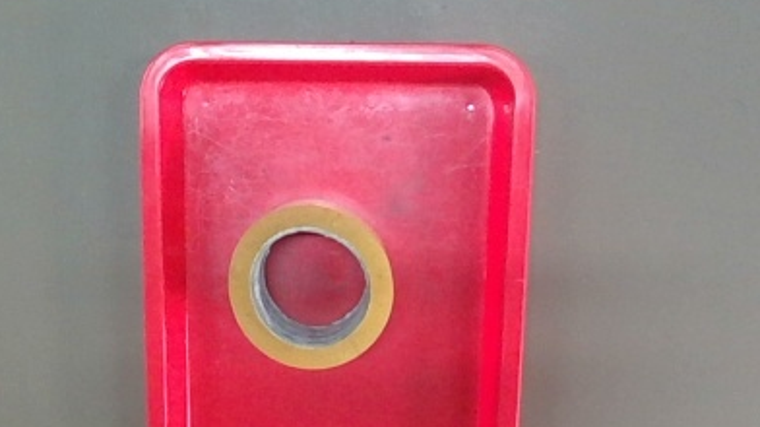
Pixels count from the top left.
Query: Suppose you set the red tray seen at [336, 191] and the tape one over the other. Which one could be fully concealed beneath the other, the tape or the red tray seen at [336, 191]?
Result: the tape
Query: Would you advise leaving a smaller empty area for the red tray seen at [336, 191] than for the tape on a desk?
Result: no
